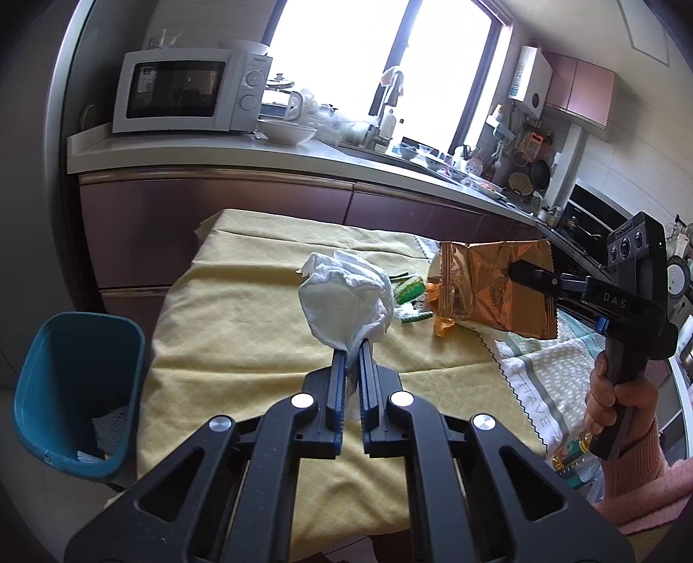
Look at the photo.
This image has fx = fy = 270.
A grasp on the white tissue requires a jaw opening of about 55 millimeters.
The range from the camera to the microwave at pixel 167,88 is 445 millimeters.
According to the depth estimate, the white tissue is 123 millimeters from the camera.
